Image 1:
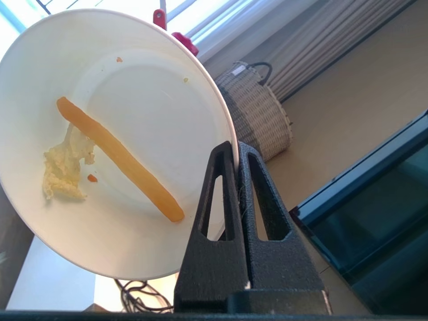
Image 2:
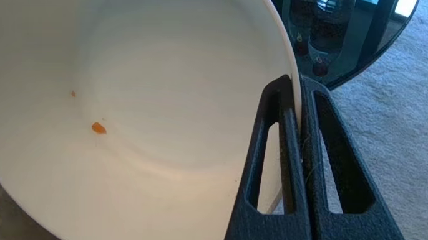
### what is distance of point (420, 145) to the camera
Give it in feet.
3.1

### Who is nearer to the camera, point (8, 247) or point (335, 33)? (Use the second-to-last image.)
point (8, 247)

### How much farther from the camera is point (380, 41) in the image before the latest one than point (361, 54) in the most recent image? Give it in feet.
2.5

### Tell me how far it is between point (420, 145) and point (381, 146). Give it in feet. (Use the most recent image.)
0.3

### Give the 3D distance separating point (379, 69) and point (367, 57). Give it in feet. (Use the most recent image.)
2.1

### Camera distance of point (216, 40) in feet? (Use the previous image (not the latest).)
4.1

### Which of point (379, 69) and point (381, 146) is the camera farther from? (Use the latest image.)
point (379, 69)

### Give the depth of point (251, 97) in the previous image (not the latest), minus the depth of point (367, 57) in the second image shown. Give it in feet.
2.1

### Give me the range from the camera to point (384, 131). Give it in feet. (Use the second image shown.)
3.2

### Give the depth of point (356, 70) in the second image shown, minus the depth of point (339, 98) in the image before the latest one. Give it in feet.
-2.3

